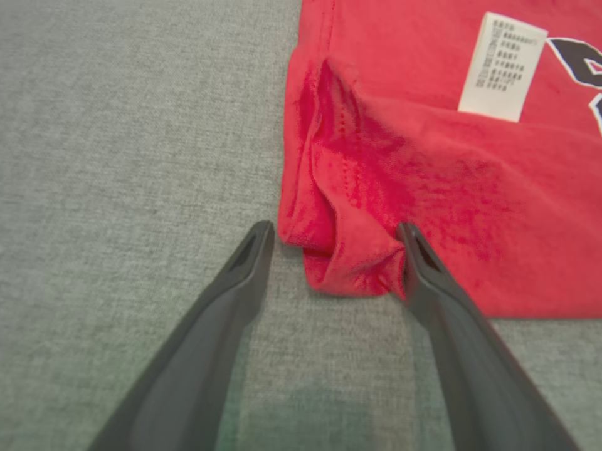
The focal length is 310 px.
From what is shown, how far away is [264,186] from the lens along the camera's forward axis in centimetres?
10.7

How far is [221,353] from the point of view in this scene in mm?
68

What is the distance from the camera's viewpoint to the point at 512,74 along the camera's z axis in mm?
98

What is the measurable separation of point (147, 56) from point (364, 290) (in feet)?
0.443

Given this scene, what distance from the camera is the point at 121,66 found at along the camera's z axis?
5.18 inches

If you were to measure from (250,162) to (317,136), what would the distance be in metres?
0.026

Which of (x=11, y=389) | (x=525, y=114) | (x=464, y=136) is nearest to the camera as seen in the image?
(x=11, y=389)

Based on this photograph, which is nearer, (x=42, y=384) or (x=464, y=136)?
(x=42, y=384)

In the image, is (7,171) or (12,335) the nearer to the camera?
(12,335)

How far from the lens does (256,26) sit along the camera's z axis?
0.148 m

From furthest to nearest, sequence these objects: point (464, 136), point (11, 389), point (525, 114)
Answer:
point (525, 114) > point (464, 136) > point (11, 389)

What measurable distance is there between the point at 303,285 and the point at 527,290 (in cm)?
7.1

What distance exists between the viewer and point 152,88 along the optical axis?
126mm

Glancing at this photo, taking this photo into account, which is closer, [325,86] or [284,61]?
[325,86]

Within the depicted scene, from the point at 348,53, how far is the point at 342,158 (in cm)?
6.6

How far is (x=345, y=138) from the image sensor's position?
10.6 cm

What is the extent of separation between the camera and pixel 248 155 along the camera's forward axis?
0.112 m

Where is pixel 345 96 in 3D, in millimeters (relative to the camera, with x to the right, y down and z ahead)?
(16, -46, 105)

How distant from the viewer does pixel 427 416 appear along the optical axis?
0.080 meters

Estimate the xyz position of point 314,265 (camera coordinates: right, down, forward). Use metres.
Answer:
(0.004, 0.012, 0.094)

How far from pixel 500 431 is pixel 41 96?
178 millimetres

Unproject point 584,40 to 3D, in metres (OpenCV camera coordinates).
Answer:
(0.169, -0.111, 0.159)
